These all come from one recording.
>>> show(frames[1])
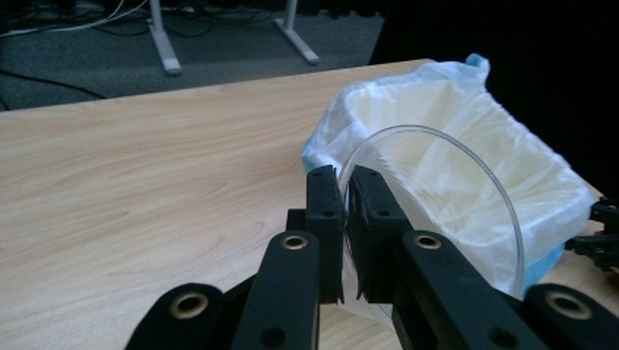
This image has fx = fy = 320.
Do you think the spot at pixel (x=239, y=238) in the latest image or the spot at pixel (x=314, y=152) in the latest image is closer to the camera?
the spot at pixel (x=314, y=152) in the latest image

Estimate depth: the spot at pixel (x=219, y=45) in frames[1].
~1.701 metres

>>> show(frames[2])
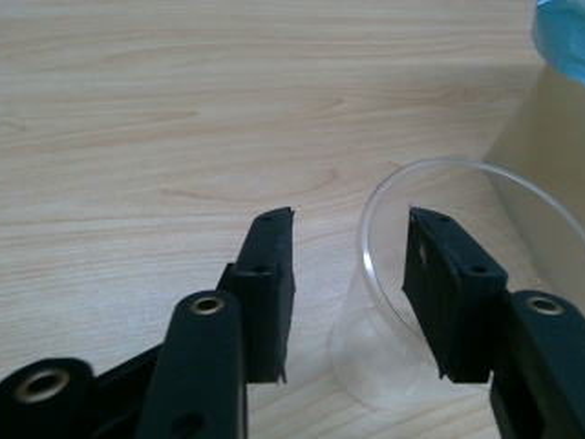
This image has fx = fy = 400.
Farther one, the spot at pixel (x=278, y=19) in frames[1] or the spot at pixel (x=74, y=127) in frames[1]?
the spot at pixel (x=278, y=19) in frames[1]

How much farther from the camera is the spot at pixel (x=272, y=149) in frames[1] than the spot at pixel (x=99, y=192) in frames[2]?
0.193 metres

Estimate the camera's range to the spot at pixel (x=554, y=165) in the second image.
~0.201 metres

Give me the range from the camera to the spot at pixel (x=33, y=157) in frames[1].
~0.318 metres

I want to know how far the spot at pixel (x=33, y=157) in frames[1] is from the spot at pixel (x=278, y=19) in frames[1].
~1.933 metres

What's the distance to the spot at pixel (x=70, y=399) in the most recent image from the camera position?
~0.054 metres

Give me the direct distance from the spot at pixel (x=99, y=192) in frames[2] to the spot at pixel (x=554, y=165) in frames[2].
~0.238 metres

